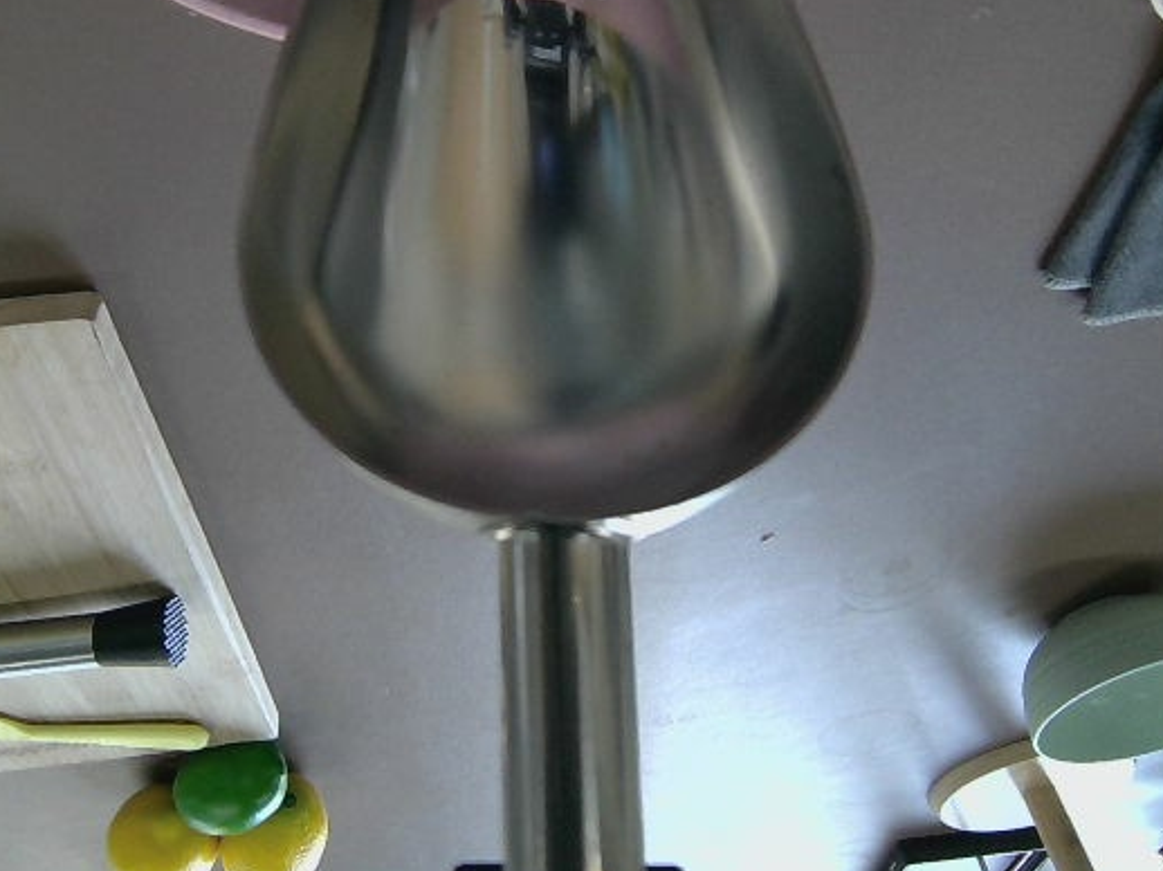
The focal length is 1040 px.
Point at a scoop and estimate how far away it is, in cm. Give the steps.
Position in the image: (553, 225)
Endpoints: (272, 369), (844, 357)
Size in the image = sqrt((844 - 272)**2 + (369 - 357)**2) = 572 px
Physical size ~ 7.4 cm
Depth = focal length * physical size / size in the image = 1040 * 7.4 / 572 = 13.5 cm
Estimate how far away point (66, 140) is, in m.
0.33
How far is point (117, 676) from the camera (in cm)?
52.5
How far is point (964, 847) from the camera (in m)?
0.84
